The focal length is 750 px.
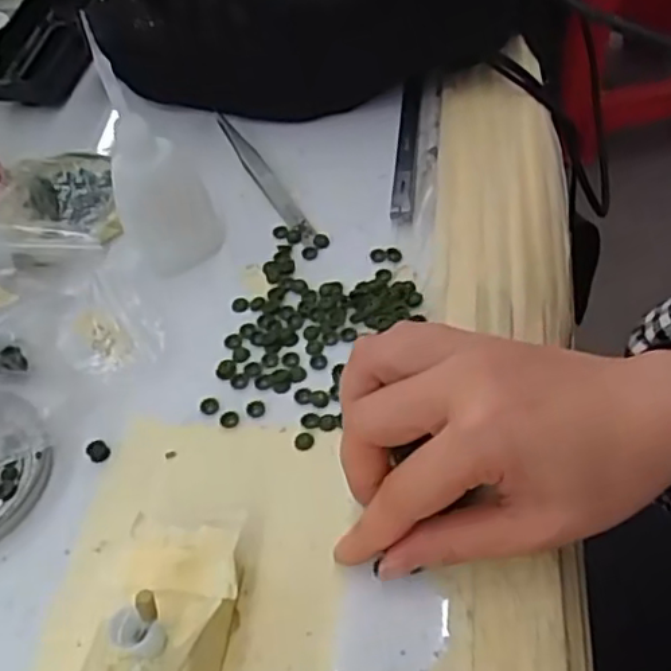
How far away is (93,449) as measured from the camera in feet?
1.101

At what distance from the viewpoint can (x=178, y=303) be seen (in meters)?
0.377

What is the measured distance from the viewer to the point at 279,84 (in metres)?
0.475

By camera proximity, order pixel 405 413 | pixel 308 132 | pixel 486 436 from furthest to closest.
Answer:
pixel 308 132 → pixel 405 413 → pixel 486 436

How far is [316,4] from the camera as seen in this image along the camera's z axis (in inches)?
16.97

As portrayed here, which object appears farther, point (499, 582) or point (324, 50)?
point (324, 50)

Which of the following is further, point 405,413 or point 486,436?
point 405,413

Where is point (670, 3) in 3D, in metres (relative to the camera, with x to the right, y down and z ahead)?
(0.741, -0.732, 1.612)

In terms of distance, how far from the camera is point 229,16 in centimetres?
43.7

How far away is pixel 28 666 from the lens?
0.285 meters

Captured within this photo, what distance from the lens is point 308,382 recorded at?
34.3 centimetres

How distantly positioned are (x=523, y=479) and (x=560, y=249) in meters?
0.186

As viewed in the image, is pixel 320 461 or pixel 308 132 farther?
pixel 308 132

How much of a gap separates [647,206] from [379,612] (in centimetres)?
136.1

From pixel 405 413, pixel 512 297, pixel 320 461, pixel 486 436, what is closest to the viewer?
pixel 486 436

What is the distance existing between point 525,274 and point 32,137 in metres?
0.350

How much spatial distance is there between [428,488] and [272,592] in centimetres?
8.0

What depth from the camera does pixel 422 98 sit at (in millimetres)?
455

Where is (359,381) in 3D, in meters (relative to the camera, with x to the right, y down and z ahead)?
(0.010, 0.017, 0.274)

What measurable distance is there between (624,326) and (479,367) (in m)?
1.151

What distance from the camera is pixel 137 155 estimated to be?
355 mm

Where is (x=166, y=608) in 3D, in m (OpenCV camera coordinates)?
(-0.056, 0.091, 0.256)

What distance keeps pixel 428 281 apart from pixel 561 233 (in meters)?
0.084
